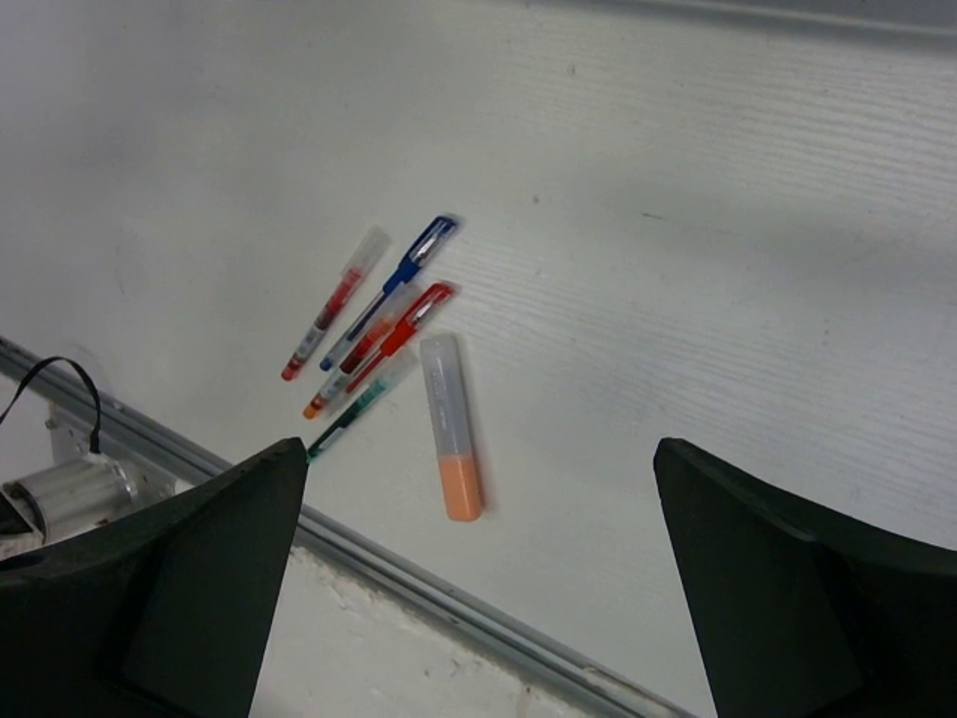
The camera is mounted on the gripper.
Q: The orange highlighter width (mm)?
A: It's about 26 mm across.
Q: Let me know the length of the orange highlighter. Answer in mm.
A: Around 117 mm long.
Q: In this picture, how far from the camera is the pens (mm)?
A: Roughly 379 mm from the viewpoint.
